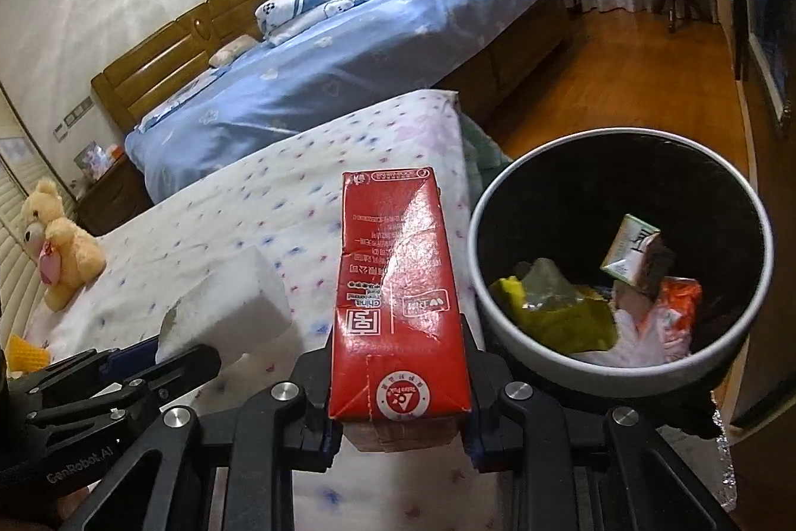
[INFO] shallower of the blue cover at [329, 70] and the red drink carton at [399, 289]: red drink carton
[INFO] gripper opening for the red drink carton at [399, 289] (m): 0.031
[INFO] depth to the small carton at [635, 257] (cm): 21.4
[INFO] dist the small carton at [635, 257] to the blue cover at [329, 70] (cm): 62.0
